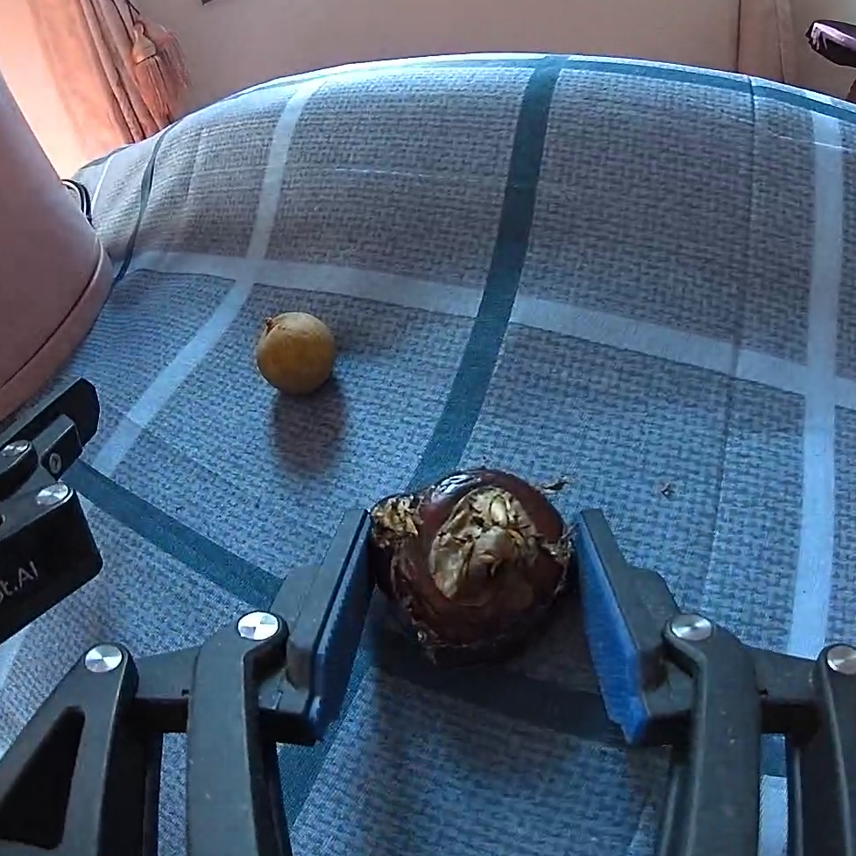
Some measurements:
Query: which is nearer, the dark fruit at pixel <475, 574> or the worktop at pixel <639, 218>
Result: The dark fruit is nearer the lens.
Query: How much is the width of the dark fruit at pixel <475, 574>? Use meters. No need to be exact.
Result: The dark fruit at pixel <475, 574>: about 0.04 m.
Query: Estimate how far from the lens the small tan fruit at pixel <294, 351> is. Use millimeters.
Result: The small tan fruit at pixel <294, 351> sits about 156 mm away.
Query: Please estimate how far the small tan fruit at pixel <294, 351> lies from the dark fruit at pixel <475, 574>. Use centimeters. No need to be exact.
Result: The distance is about 9 cm.
